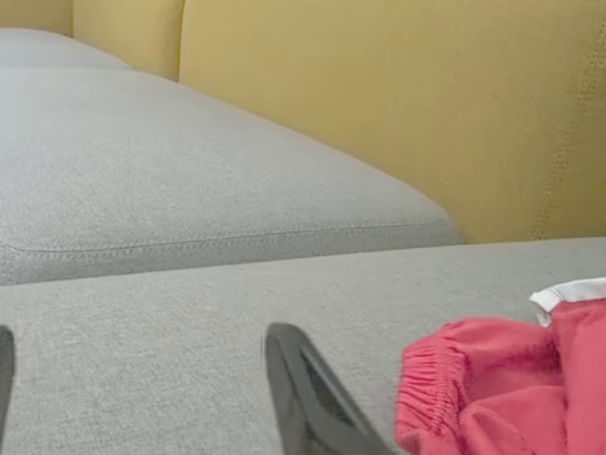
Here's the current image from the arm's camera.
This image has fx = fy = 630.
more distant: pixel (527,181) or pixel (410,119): Pixel (410,119)
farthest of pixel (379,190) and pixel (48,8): Pixel (48,8)
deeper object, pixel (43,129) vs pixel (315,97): Pixel (315,97)
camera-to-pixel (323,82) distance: 43 inches
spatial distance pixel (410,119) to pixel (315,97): 9 inches
